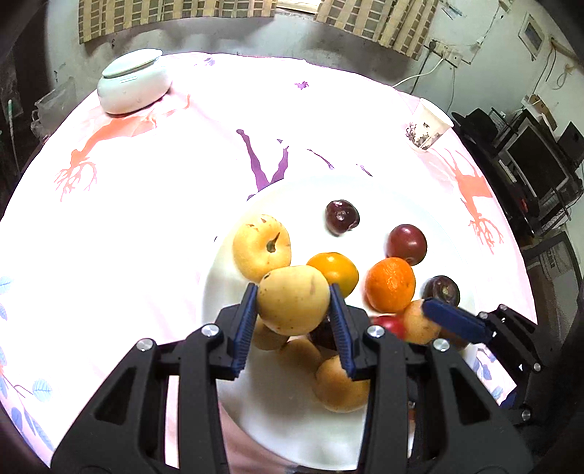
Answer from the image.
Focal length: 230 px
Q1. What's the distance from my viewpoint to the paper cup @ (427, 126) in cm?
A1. Roughly 28.9 centimeters from the viewpoint.

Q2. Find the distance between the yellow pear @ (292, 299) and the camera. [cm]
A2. Close to 10.0 centimeters.

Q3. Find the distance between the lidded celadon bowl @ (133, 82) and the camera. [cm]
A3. Roughly 21.2 centimeters from the viewpoint.

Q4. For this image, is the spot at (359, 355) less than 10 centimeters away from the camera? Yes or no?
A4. yes

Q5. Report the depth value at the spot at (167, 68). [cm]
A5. Its depth is about 25.1 centimeters.

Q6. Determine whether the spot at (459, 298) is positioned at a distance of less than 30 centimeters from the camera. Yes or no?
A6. yes

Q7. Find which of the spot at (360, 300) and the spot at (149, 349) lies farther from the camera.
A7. My answer is the spot at (360, 300).

